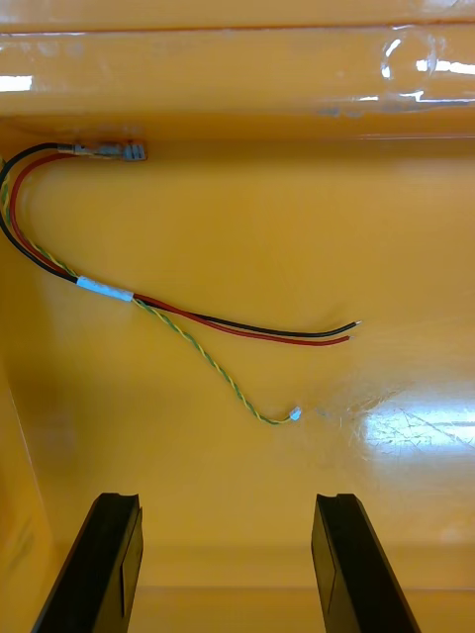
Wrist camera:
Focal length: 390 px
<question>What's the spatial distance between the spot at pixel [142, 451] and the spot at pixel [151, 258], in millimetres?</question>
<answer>Best guess: 106 millimetres.</answer>
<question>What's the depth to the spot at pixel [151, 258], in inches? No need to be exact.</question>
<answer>7 inches.</answer>
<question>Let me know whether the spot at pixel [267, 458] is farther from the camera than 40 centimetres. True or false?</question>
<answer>false</answer>
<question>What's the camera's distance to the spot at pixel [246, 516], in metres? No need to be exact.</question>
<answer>Depth: 0.23 metres.</answer>
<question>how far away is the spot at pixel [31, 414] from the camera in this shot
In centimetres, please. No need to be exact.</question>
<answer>The spot at pixel [31, 414] sits about 20 centimetres away.</answer>
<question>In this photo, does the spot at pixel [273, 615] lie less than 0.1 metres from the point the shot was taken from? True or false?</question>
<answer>false</answer>
